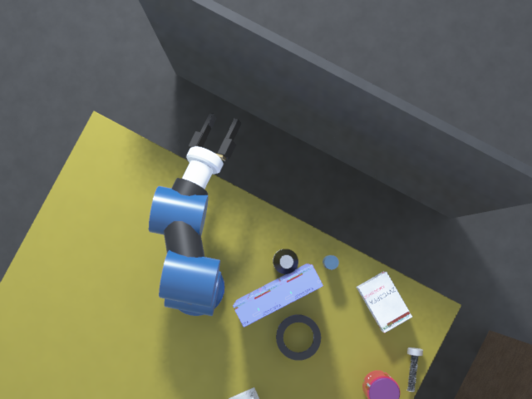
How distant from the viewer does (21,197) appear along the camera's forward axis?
3232 millimetres

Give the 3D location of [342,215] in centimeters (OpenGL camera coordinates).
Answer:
(26.0, -5.5, -322.7)

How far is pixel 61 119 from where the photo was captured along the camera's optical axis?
324.7 centimetres

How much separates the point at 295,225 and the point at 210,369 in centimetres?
41.5

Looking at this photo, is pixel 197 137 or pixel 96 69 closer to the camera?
pixel 197 137

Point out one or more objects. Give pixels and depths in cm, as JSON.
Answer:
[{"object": "bottle", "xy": [285, 261], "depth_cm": 213.4}]

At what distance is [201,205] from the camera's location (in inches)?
82.13

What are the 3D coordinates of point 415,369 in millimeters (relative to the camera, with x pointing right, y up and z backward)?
(367, -418, -2323)

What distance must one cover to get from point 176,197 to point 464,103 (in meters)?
1.490

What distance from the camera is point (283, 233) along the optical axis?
2.368 metres

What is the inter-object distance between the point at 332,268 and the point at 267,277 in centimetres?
17.7

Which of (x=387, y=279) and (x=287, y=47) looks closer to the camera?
(x=287, y=47)

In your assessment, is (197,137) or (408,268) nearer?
(197,137)

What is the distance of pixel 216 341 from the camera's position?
235.3cm

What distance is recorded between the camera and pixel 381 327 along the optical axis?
229.2 centimetres

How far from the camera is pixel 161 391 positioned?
7.697 feet

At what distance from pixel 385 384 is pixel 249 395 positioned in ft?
1.052

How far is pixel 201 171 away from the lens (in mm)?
2135
